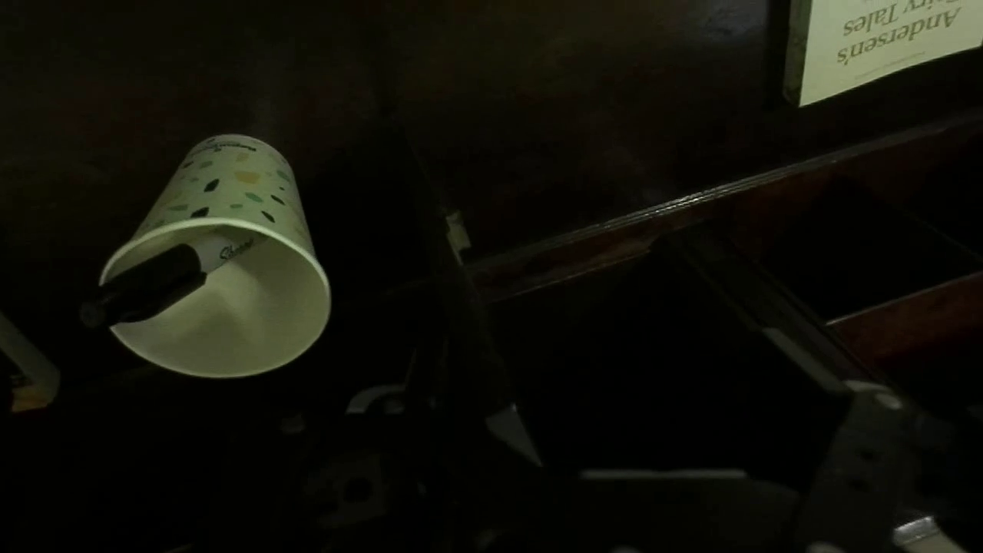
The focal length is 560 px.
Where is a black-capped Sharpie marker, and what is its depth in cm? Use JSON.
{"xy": [165, 279], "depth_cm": 22.7}
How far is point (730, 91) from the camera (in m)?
0.373
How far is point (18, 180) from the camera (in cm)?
28.9
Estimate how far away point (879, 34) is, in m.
0.351
